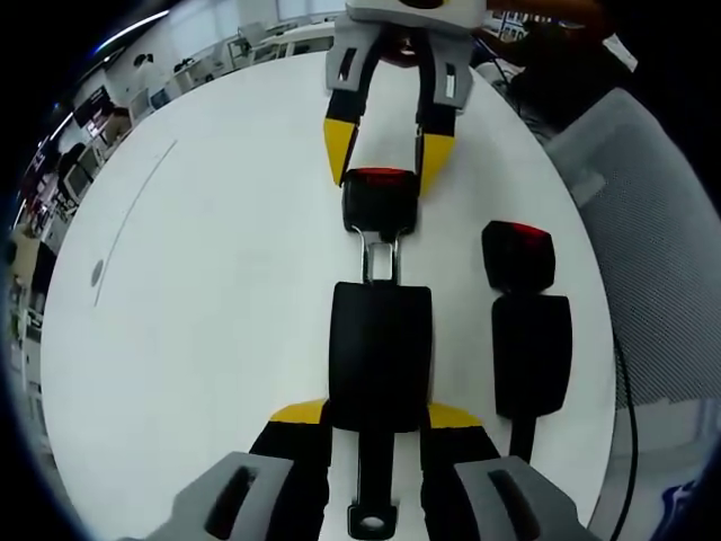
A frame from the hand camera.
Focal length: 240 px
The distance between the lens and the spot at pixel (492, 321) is 0.14 meters.
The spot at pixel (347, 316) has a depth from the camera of 0.11 meters.
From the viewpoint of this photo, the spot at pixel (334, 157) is 0.15 meters away.
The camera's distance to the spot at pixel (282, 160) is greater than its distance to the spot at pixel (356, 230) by 0.03 meters.
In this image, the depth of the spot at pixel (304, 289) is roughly 0.15 meters.
